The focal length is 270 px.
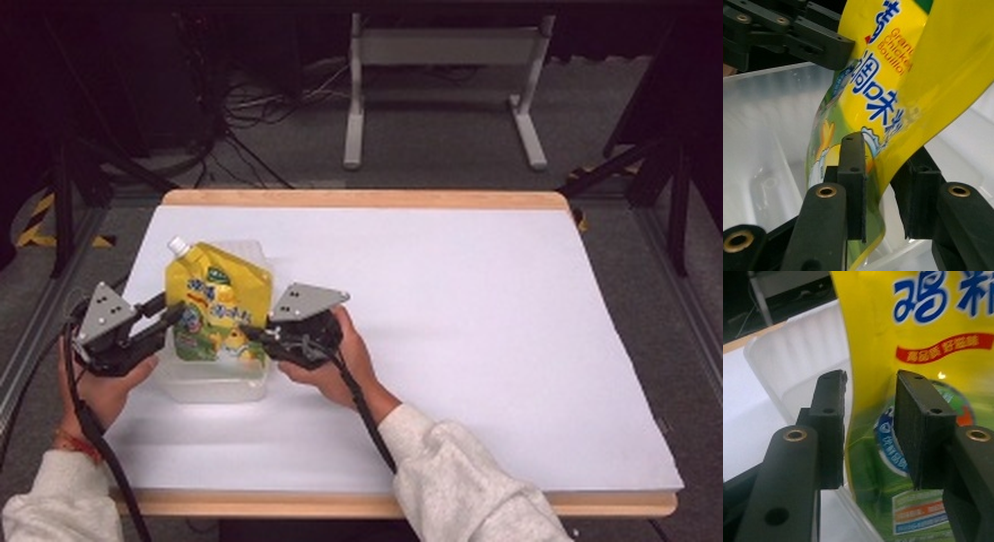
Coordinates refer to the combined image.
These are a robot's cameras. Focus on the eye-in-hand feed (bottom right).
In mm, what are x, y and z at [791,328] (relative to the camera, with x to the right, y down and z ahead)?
(-53, -62, 214)

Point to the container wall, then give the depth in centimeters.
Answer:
(800, 350), 22.5 centimeters

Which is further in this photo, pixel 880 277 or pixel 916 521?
pixel 916 521

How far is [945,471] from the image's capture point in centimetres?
8.0

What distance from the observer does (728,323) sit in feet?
5.229

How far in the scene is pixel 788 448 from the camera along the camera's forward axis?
67 millimetres

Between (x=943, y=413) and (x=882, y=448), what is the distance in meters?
0.038

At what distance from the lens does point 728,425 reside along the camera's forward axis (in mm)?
270

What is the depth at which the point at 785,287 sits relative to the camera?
5.219ft

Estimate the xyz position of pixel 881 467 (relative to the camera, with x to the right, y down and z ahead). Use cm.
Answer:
(0.9, 2.5, 11.3)

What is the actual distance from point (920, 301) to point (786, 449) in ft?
0.236

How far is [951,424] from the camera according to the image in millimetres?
76

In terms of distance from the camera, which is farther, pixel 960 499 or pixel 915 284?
pixel 915 284

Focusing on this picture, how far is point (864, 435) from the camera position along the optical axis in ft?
0.342

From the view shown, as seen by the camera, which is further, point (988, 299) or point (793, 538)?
point (988, 299)

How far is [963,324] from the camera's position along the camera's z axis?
4.06 inches

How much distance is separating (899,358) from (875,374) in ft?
0.041

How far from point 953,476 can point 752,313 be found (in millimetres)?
1783
